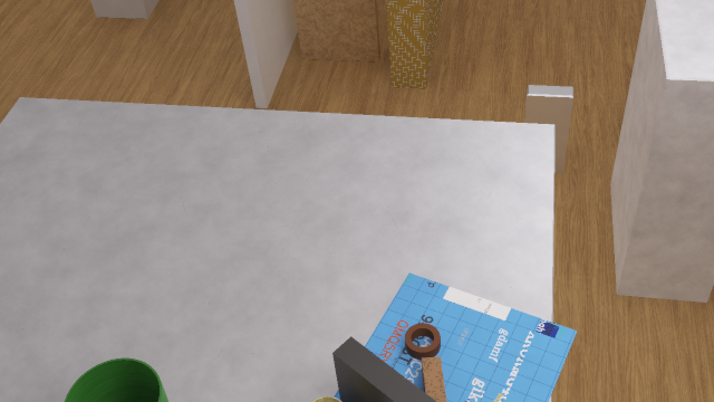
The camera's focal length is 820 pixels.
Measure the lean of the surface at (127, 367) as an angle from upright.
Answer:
1 degree
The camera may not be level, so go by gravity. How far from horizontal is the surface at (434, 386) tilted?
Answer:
0 degrees
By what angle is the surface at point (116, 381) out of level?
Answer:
87 degrees
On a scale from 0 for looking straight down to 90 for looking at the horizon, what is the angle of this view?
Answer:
45 degrees
